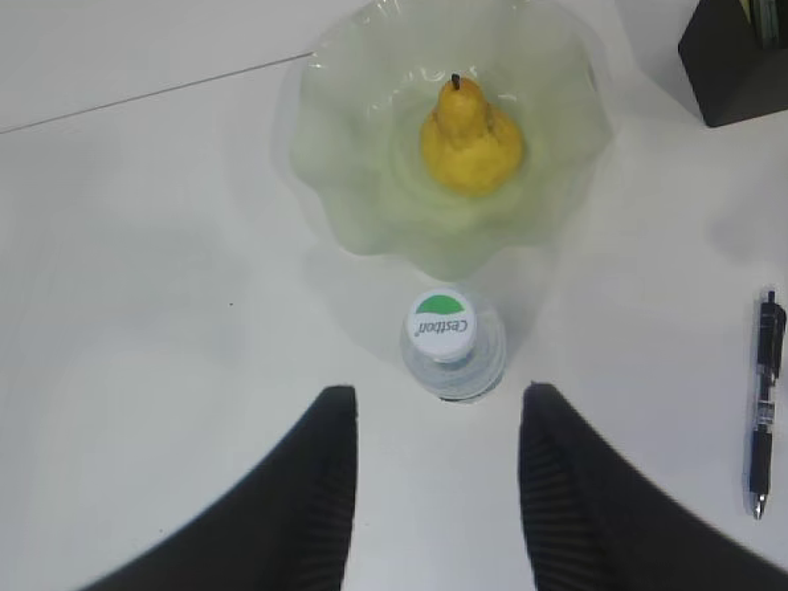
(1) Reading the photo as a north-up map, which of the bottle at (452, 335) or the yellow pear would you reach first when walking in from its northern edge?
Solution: the yellow pear
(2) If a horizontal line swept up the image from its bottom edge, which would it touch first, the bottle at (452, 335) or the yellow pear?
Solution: the bottle
